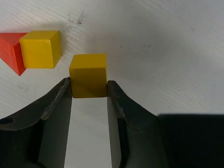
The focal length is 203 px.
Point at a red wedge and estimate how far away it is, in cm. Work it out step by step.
Pixel: (9, 51)
Opposite edges: (10, 32), (10, 67)
Size in the image = 67 - 32 = 35 px
True size ~ 3.0 cm
Distance = focal length * true size / size in the image = 203 * 3.0 / 35 = 17.4 cm
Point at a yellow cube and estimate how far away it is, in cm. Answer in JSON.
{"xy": [88, 74], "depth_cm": 14.2}
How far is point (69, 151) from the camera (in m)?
0.23
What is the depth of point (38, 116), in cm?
8.0
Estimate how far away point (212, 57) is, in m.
0.17
